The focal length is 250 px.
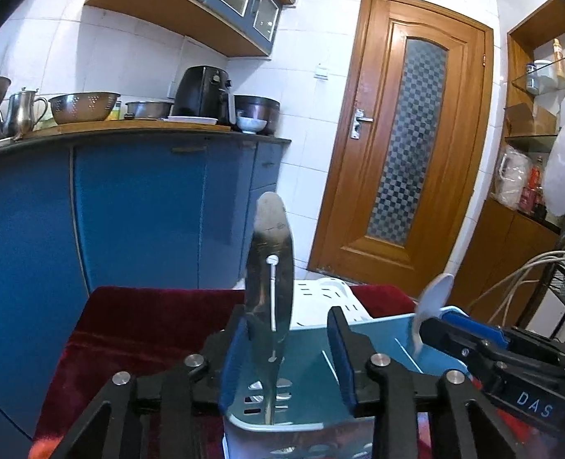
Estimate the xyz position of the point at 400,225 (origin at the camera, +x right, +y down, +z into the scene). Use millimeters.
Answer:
(709, -35, 1408)

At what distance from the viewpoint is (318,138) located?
142.0 cm

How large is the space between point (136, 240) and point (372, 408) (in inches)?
25.89

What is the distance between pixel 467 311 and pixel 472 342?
121.6 centimetres

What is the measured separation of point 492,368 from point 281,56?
5.586 ft

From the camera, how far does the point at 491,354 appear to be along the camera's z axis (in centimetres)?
8.4

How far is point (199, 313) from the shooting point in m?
0.322

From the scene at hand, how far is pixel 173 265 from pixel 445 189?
1431mm

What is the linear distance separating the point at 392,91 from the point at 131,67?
133.9cm

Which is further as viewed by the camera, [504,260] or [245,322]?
[504,260]

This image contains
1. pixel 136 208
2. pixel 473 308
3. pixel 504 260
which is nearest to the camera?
pixel 136 208

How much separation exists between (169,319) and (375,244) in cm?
138.8

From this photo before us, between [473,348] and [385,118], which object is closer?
[473,348]

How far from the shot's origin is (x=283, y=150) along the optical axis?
1501 mm

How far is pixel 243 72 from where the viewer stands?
1.419 metres

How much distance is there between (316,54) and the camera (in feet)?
4.140

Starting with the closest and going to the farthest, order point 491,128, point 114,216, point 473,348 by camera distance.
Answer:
point 473,348, point 114,216, point 491,128

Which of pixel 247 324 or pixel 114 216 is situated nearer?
pixel 247 324

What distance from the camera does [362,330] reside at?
14.7 cm

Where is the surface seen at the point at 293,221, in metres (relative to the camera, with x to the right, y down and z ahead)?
(0.071, -0.049, 1.617)

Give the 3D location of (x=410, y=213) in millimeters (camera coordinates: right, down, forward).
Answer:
(754, -105, 1372)

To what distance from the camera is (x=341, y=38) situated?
3.875 feet

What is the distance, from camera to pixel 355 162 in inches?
54.55
